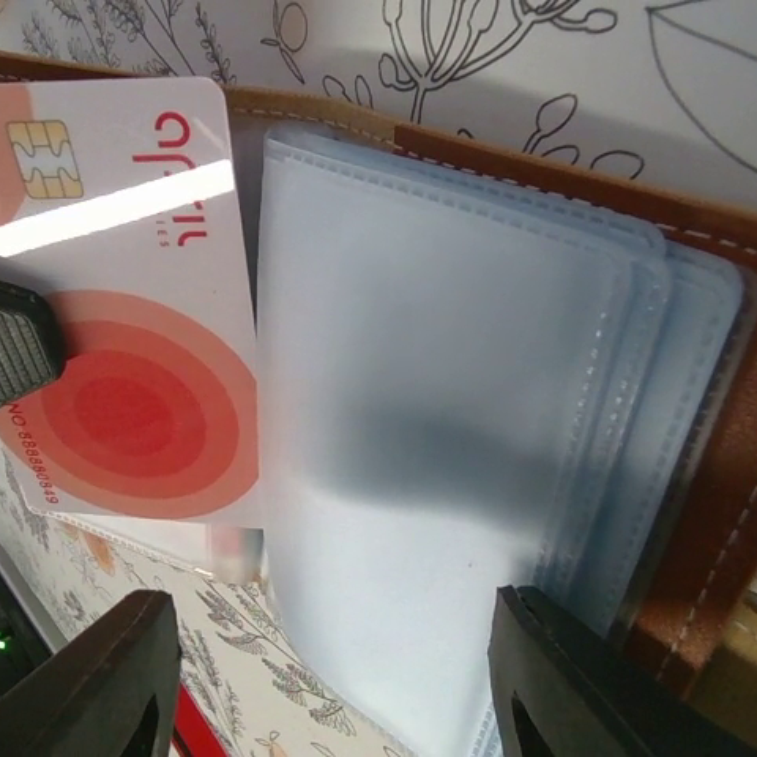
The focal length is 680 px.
Input: If you had to nudge the red-dot card seen at x=54, y=182 out of the gripper's reach, which direction, right or left, in the camera frame would you nudge it?
Output: left
Input: On which side of the red-dot card seen at x=54, y=182, left or right as the camera sees it, should a brace go so it doesn't tip when the gripper pulls it sideways?
Output: right
